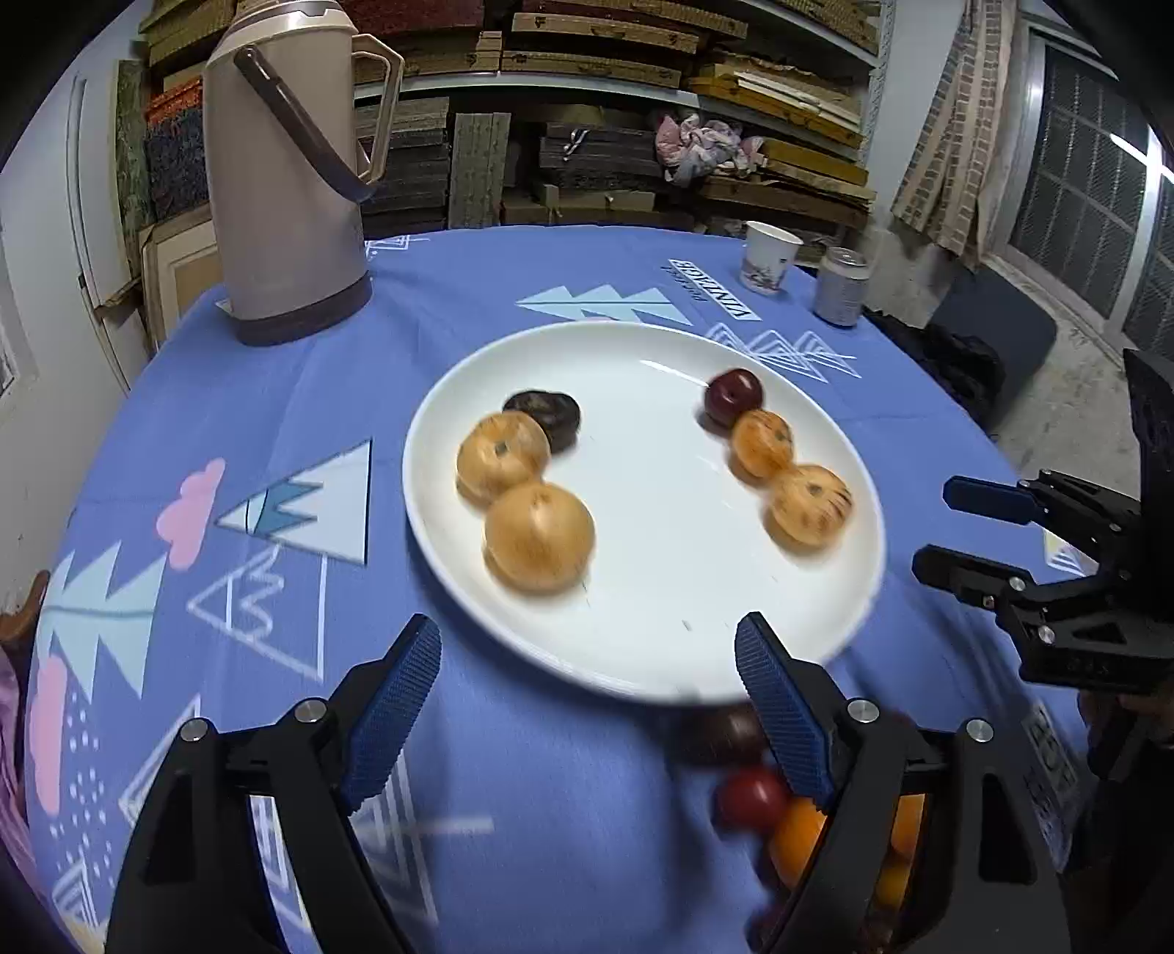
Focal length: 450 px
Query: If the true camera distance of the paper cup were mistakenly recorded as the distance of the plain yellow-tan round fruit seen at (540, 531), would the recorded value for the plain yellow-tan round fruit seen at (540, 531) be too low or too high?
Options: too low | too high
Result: too high
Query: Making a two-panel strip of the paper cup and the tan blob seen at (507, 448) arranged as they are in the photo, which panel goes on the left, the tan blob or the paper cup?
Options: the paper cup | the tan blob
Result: the tan blob
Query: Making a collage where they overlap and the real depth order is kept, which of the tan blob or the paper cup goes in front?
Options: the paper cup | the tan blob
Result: the tan blob
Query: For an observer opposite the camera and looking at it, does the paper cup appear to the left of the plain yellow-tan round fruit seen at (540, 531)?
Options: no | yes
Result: yes
